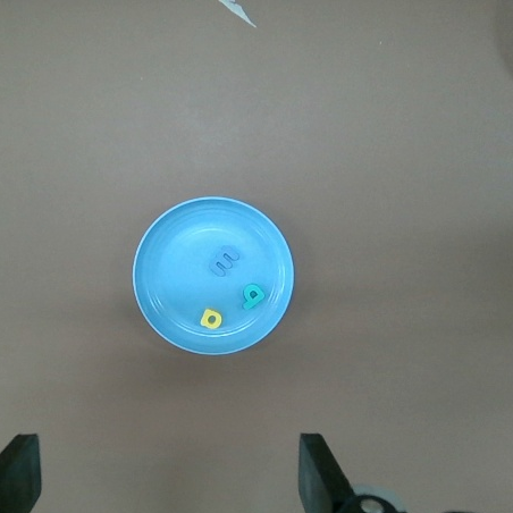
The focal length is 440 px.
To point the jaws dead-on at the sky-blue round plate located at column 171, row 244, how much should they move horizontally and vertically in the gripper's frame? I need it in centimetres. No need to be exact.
left by 2, up by 7
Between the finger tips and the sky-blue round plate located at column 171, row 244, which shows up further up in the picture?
the sky-blue round plate located at column 171, row 244
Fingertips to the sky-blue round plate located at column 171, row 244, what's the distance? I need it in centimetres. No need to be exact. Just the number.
40
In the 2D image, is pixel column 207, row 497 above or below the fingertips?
below
